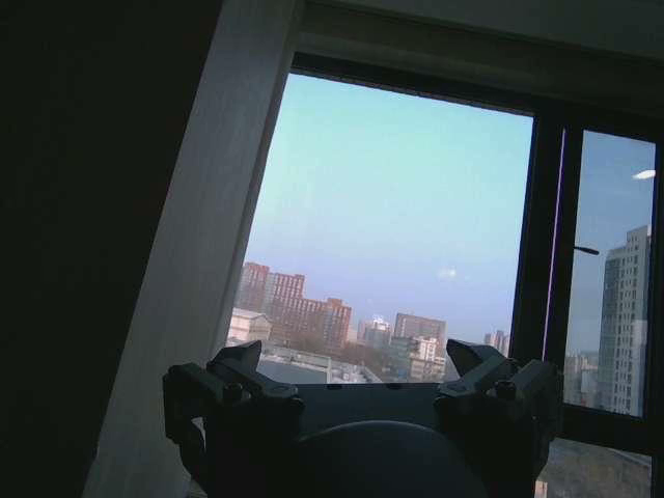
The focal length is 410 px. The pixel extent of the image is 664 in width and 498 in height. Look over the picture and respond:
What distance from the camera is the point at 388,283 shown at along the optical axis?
1157mm

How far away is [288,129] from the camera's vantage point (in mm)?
1172

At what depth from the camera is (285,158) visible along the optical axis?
1168mm

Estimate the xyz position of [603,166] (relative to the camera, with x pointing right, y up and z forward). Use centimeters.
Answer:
(78.0, 25.7, 117.0)

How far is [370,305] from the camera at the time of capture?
3.779ft

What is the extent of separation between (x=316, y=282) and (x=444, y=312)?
14.40 inches

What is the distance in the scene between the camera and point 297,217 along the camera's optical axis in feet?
3.791

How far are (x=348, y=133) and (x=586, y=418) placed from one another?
3.286ft

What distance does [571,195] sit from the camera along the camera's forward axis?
114.2 centimetres

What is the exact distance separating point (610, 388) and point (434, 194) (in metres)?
0.712

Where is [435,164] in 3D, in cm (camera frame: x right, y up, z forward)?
(29.5, 26.4, 119.0)

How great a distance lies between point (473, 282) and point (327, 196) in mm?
479

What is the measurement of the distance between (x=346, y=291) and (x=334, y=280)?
0.142 feet

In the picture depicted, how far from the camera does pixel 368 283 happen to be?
115.7 centimetres

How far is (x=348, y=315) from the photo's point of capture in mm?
1142

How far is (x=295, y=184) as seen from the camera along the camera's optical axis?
116.4cm

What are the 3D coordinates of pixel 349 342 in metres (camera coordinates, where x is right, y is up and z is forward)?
(0.041, -0.244, 1.132)

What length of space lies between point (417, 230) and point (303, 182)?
0.357 meters
